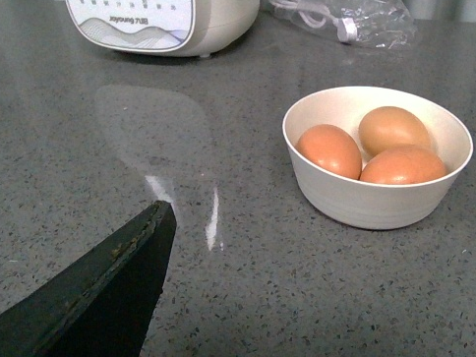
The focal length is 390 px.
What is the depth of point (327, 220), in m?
0.243
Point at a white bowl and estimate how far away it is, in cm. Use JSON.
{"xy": [358, 204], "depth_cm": 21.6}
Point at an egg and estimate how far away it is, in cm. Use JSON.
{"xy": [326, 145], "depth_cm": 24.6}
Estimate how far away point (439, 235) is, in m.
0.234
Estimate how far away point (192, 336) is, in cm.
17.9
